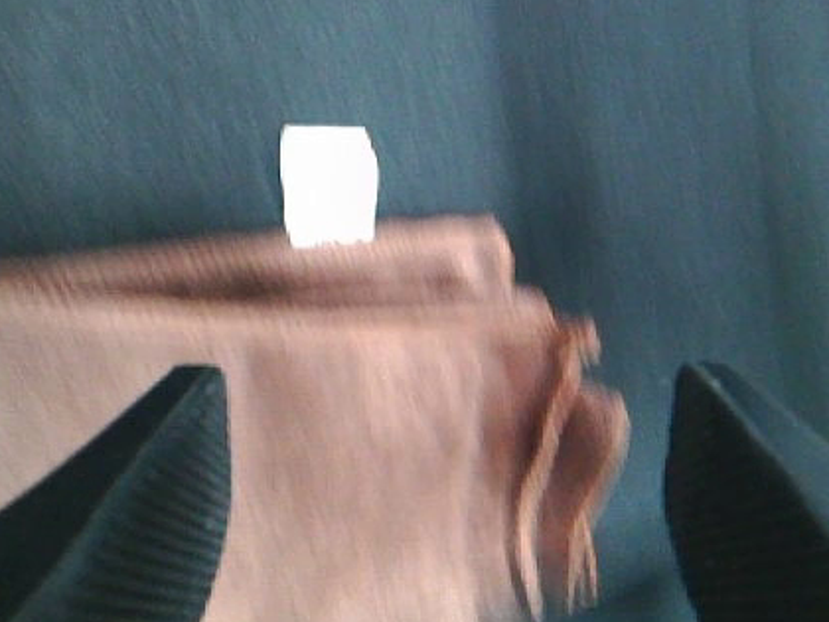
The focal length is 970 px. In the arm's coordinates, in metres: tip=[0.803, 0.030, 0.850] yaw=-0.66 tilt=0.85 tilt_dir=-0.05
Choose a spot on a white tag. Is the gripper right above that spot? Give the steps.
White tag: pixel (326, 160)
Spot straight below the gripper: (51, 357)
Offset right in the image ≈ 0.069 m
Offset up in the image ≈ 0.046 m
Image right, in the arm's axes = (cos(yaw), sin(yaw)) = (cos(-0.66), sin(-0.66)) = (0.790, -0.613)
Image up, in the arm's axes = (-sin(yaw), cos(yaw)) = (0.613, 0.790)
Move = offset right × image right + offset up × image up = 0.069 × (0.790, -0.613) + 0.046 × (0.613, 0.790) = (0.083, -0.006) m
Target = tip + move = (0.803, 0.030) + (0.083, -0.006) = (0.886, 0.024) m
Distance to move = √(0.083² + (-0.006)²) = 0.083 m
Lined up (within 0.02 m)? 0.083 ≥ 0.02, so no
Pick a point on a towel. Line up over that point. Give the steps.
Towel: pixel (427, 449)
Spot straight below the gripper: (51, 357)
Offset right in the image ≈ 0.107 m
Offset up in the image ≈ -0.032 m
Image right, in the arm's axes = (cos(yaw), sin(yaw)) = (cos(-0.66), sin(-0.66)) = (0.790, -0.613)
Image up, in the arm's axes = (-sin(yaw), cos(yaw)) = (0.613, 0.790)
Move = offset right × image right + offset up × image up = 0.107 × (0.790, -0.613) + (-0.032) × (0.613, 0.790) = (0.065, -0.091) m
Target = tip + move = (0.803, 0.030) + (0.065, -0.091) = (0.868, -0.061) m
Distance to move = √(0.065² + (-0.091)²) = 0.112 m
Lined up before moving (within 0.02 m)? 0.112 ≥ 0.02, so no
